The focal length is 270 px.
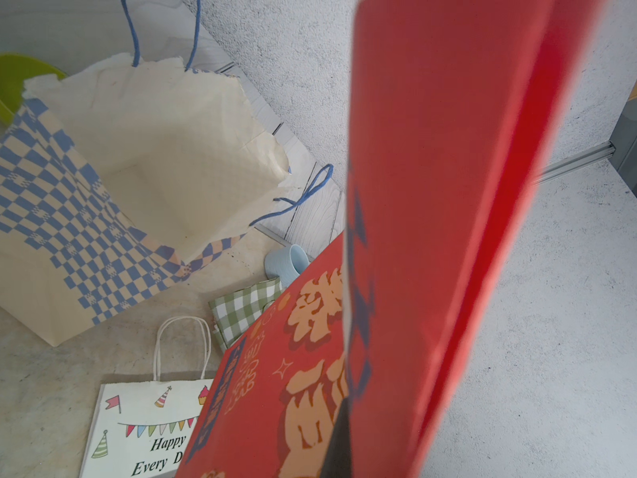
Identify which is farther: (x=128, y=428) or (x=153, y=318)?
(x=153, y=318)

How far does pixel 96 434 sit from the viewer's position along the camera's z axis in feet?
1.191

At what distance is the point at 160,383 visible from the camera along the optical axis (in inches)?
17.08

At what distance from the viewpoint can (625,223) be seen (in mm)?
562

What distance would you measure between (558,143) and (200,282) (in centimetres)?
89.7

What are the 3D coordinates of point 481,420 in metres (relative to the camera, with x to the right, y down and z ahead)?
(0.403, 0.418, 0.591)

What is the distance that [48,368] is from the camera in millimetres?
355

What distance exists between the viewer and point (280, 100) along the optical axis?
0.535 m

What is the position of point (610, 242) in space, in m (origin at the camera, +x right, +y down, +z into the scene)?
(0.715, 0.005, 0.565)

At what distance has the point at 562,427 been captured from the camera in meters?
0.504

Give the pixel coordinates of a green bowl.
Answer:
(4, 82)

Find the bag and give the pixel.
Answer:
(435, 206)

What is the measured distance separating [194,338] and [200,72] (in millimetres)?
403

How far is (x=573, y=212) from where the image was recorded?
2.066 feet

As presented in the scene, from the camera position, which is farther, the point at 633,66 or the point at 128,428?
the point at 633,66

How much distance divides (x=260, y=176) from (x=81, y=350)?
0.330m

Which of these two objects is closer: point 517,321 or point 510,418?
point 510,418

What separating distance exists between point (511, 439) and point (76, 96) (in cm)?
89.2

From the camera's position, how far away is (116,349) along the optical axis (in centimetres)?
41.6
